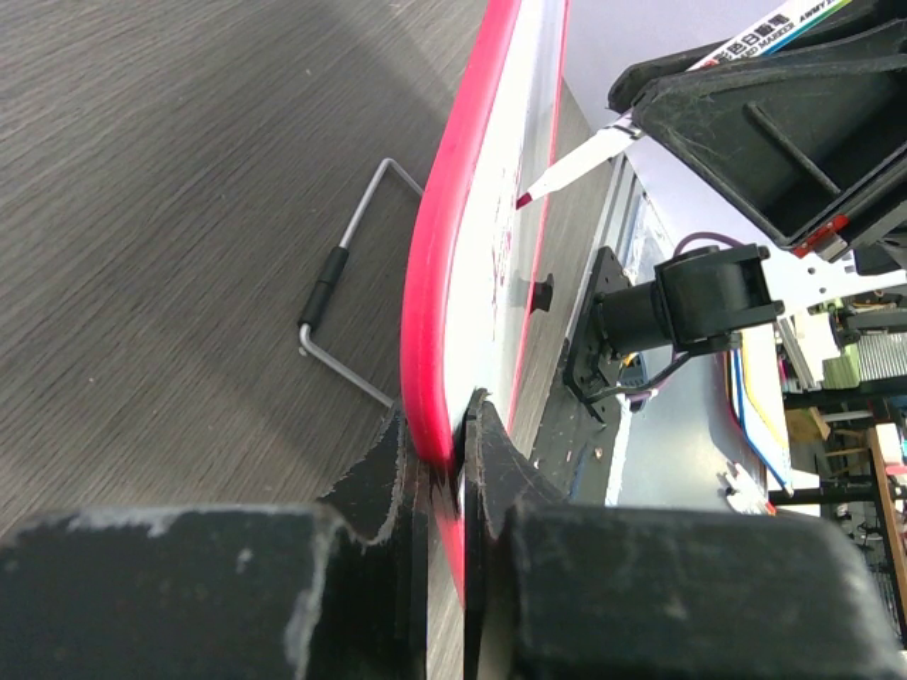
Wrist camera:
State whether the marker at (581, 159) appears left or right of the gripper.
Relative to the gripper, the marker at (581, 159) is on the right.

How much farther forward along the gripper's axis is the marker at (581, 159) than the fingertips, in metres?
Along where the gripper points, the separation between its tips and the marker at (581, 159) is 0.088 metres.

